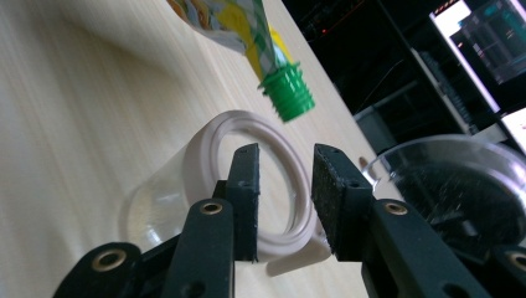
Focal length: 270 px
The camera depth at the green screw cap @ (283, 86) is 10.7 cm.
The real-world width of the green screw cap @ (283, 86) is close to 1.5 cm.
